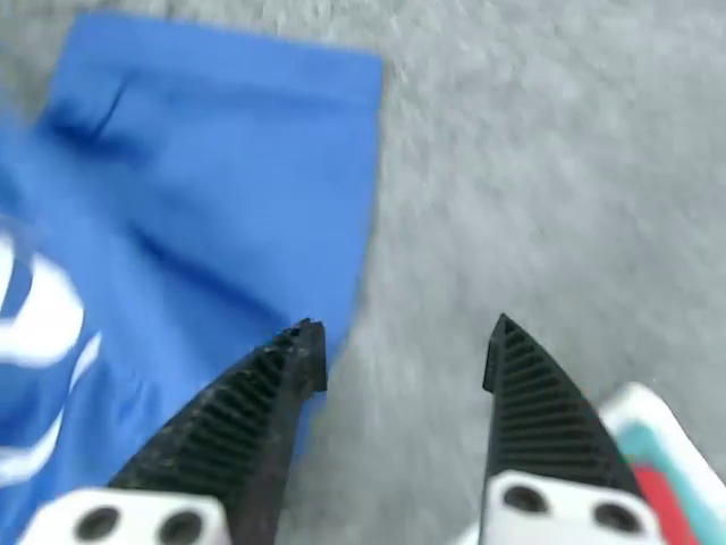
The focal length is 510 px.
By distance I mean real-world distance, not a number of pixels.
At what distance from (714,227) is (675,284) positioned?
0.029 m

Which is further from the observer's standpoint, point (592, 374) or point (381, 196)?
point (592, 374)

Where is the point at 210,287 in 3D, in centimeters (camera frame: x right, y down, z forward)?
(-5.6, 0.8, 19.6)

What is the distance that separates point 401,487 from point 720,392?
156 millimetres

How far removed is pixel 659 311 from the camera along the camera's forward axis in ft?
0.748

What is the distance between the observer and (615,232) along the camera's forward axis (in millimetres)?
218

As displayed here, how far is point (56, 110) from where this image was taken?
185 mm

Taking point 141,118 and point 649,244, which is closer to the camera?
point 141,118

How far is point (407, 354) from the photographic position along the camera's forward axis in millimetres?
216

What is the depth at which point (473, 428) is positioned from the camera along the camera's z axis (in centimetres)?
22.5

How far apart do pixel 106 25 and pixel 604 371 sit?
242 mm

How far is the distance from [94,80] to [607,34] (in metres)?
0.194

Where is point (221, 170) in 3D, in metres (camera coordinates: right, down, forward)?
(-0.051, -0.036, 0.194)

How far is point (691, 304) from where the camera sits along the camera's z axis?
230mm

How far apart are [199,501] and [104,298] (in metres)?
0.133

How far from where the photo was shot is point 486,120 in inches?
7.97

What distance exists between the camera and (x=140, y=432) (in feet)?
0.654

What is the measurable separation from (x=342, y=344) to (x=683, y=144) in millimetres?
165

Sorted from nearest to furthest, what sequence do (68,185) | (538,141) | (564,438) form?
1. (564,438)
2. (68,185)
3. (538,141)

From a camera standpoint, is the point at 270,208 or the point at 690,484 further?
the point at 690,484

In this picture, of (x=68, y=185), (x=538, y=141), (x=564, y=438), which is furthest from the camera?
(x=538, y=141)

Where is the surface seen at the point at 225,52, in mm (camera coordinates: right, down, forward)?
(-48, -77, 187)

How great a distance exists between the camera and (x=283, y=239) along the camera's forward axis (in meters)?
0.200
